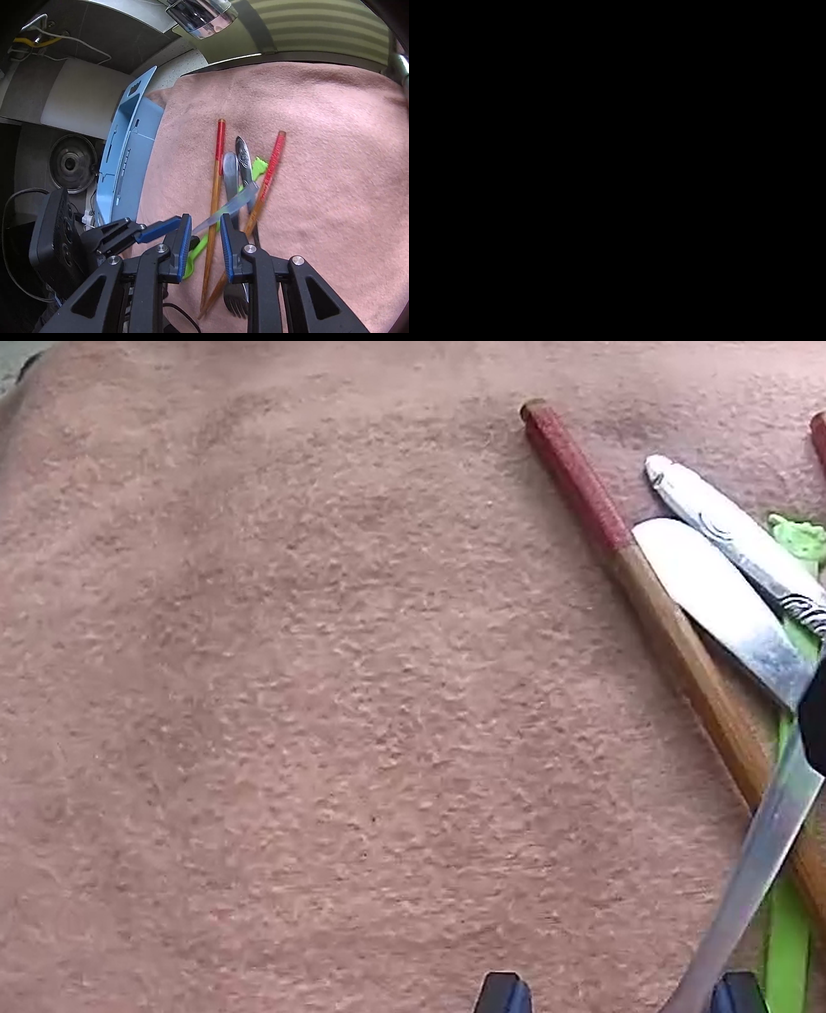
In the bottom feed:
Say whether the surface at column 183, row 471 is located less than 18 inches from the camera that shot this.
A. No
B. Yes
B
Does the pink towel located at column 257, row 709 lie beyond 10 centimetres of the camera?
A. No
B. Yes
B
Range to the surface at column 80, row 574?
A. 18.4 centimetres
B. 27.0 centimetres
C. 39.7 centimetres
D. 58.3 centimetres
A
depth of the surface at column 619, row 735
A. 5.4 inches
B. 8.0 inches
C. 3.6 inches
A
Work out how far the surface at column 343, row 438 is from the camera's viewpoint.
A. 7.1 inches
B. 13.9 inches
A
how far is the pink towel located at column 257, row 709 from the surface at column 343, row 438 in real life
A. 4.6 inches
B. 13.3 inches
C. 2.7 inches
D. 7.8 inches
C
